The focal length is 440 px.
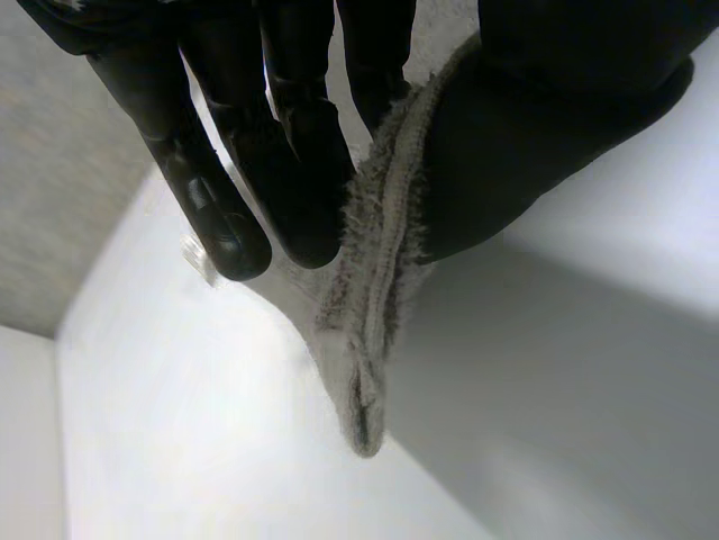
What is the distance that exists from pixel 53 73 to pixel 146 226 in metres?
0.234

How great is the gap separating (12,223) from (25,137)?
0.119 meters

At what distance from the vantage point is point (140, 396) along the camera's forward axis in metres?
0.395

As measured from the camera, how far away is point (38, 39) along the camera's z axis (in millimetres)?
563

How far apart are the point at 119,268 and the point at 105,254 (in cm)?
9.1

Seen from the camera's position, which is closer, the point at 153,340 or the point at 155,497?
the point at 155,497

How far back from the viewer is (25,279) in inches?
25.00

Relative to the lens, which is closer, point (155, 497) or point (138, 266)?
point (155, 497)

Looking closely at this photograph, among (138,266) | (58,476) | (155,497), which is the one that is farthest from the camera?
(138,266)

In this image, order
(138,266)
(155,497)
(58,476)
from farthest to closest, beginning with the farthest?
(138,266) → (58,476) → (155,497)

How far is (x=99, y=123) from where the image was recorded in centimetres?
62.5

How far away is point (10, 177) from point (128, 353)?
13.34 inches

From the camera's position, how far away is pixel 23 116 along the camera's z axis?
57.6 centimetres

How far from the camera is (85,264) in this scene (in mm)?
670

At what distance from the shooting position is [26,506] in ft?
1.242

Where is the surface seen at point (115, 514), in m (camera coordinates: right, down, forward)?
(-0.188, 0.185, 0.335)

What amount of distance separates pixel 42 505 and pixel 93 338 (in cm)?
21.4

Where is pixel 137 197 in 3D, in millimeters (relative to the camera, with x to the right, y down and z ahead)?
(-341, -117, 672)

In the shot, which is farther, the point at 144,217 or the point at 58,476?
the point at 144,217

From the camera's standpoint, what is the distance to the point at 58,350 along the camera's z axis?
0.620 metres

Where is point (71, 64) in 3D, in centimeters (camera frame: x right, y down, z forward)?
(-38.9, -28.1, 58.8)

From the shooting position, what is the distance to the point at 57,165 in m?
0.614

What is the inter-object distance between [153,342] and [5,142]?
0.384 meters
